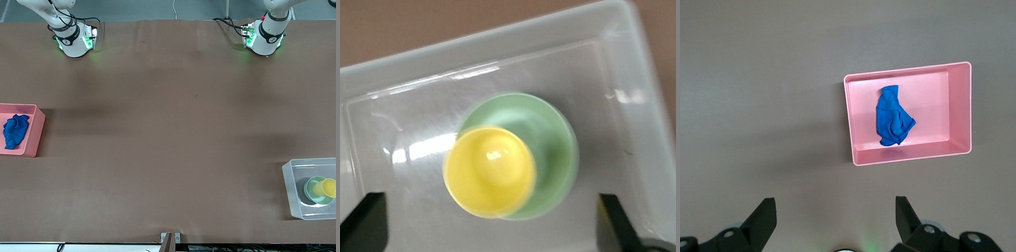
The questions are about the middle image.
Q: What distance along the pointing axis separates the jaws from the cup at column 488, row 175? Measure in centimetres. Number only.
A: 15.0
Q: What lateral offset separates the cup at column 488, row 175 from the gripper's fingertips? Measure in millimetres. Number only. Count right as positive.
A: -13
